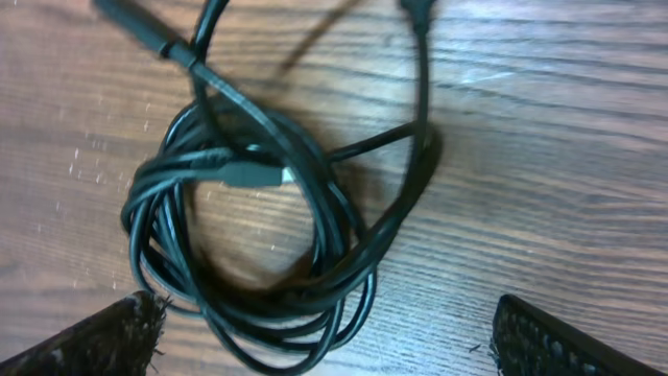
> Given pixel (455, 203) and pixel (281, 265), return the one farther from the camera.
Pixel (281, 265)
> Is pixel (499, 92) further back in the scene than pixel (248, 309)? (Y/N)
N
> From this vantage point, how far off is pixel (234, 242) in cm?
~17.1 cm
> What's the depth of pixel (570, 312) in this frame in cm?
~13.3 cm
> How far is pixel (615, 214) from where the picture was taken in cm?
~12.2 cm
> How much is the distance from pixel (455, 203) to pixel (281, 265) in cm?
~8.6 cm
